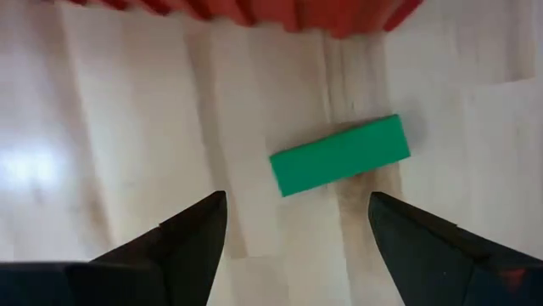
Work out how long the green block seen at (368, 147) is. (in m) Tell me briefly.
Around 0.09 m, longest side.
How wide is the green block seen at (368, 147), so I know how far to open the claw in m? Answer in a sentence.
It's about 0.03 m across.
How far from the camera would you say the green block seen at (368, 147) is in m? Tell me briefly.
Roughly 0.18 m from the viewpoint.
